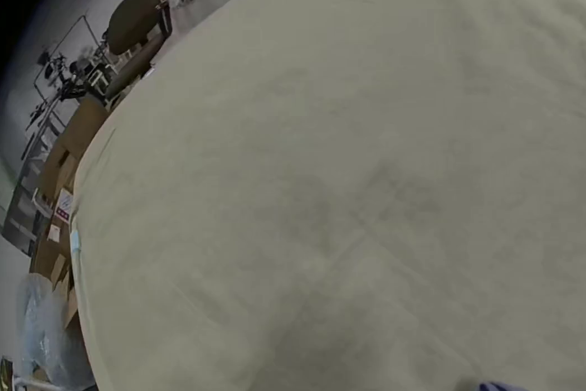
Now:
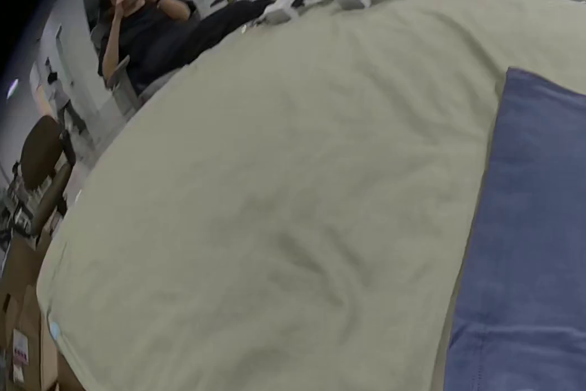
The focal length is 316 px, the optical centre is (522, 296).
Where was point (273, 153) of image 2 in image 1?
[439, 91]
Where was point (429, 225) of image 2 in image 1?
out of view
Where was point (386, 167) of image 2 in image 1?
out of view
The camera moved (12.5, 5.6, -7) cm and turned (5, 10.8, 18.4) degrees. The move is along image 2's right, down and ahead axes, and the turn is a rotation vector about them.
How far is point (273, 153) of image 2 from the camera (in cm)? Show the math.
In image 1: (439, 91)
Lens distortion: too large to triangulate
Depth ≈ 21.3 cm
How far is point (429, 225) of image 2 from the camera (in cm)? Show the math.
In image 1: out of view, so can't triangulate
Depth ≈ 20.3 cm
